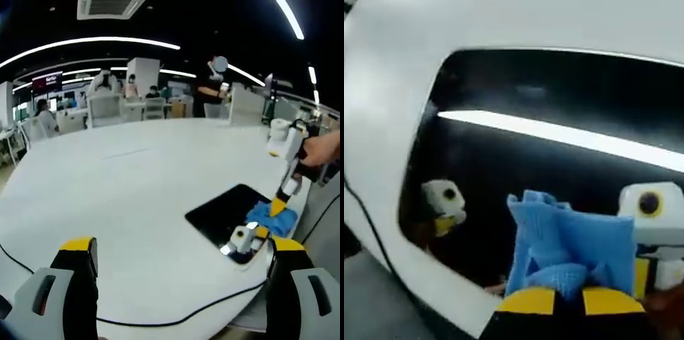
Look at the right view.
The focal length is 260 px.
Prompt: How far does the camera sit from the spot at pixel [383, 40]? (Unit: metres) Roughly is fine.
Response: 0.28 metres from the camera.

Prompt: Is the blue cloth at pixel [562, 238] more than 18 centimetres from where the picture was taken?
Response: no

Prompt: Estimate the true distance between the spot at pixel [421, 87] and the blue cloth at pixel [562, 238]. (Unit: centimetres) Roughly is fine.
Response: Approximately 18 centimetres.

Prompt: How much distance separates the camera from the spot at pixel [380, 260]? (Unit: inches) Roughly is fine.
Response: About 9 inches from the camera.

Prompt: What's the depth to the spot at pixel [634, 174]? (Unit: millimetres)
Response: Maybe 117 millimetres.

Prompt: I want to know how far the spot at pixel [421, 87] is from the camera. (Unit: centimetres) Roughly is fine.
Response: Approximately 21 centimetres.

